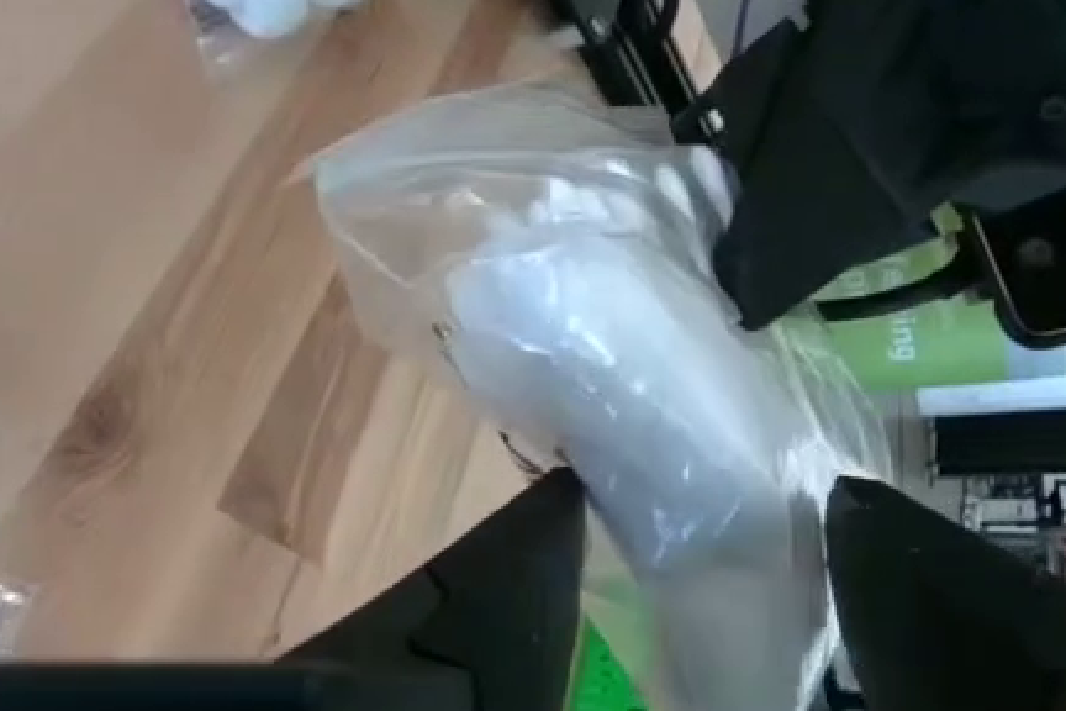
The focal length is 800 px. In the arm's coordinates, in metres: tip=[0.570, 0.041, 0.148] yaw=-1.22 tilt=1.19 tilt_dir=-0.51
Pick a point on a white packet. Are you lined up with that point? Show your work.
White packet: at (630, 448)
Going straight down, the gripper lands at: (706, 498)
Gap right in the picture ~ -0.008 m
Gap up in the picture ~ 0.006 m
Picture right, in the arm's axes = (cos(yaw), sin(yaw)) = (cos(-1.22), sin(-1.22)) = (0.344, -0.939)
Picture up, in the arm's axes = (-sin(yaw), cos(yaw)) = (0.939, 0.344)
Move = gap right * picture right + gap up * picture up = -0.008 * (0.344, -0.939) + 0.006 * (0.939, 0.344) = (0.003, 0.010) m
Goal = tip + move = (0.570, 0.041) + (0.003, 0.010) = (0.573, 0.051) m
Distance to move = sqrt(0.003**2 + 0.010**2) = 0.010 m
Lined up (within 0.02 m)? 0.010 < 0.02, so yes
